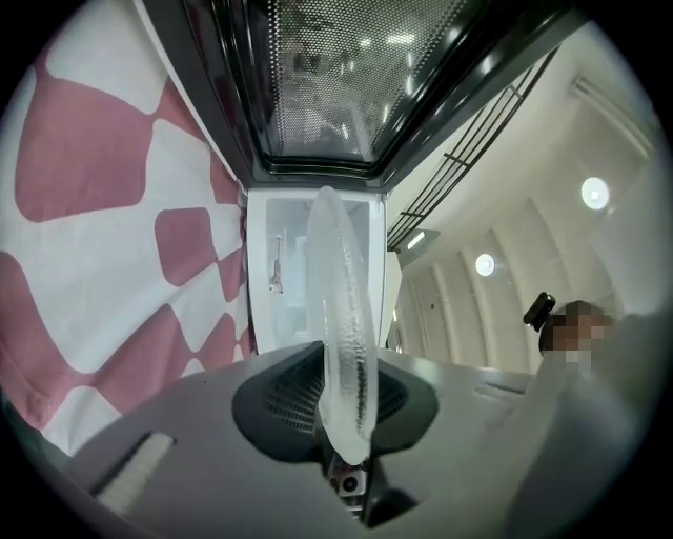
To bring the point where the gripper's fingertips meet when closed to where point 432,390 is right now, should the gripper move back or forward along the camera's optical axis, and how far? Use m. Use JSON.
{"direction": "back", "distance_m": 0.060}

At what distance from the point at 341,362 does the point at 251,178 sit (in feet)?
0.781

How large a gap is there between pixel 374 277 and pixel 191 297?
258 mm

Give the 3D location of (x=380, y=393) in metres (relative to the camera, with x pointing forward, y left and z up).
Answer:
(0.069, -0.025, -0.066)

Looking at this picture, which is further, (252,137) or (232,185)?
(232,185)

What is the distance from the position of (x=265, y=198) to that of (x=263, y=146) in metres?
0.088

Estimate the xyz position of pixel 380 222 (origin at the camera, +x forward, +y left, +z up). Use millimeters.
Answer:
(264, -81, 79)

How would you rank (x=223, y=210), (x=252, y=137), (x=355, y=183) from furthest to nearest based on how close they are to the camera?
(x=355, y=183) → (x=223, y=210) → (x=252, y=137)

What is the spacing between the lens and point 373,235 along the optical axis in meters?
0.266

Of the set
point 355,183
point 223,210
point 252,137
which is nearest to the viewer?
point 252,137

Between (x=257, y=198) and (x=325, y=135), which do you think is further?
(x=257, y=198)

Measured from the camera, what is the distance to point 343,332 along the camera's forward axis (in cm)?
9.3

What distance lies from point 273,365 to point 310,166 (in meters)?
0.223

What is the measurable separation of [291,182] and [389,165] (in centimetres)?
13.7

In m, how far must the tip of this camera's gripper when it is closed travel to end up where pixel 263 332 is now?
0.203

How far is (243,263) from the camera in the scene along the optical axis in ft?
0.787

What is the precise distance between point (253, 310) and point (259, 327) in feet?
0.111

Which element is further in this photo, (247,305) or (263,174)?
(247,305)

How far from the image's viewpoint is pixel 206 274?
140 millimetres

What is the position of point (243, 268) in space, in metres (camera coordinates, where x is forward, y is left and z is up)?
(0.241, 0.147, -0.002)

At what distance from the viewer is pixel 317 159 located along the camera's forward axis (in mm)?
188

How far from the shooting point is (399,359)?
0.076 m

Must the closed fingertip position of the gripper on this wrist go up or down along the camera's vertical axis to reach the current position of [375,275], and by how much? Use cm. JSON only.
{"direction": "up", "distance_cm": 4.0}

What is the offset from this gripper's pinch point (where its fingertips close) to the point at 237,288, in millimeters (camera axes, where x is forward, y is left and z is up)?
(107, 152, 22)

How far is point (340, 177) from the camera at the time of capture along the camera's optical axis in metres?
0.204

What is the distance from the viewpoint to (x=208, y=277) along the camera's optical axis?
0.474ft

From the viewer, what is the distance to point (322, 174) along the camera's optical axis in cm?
19.8
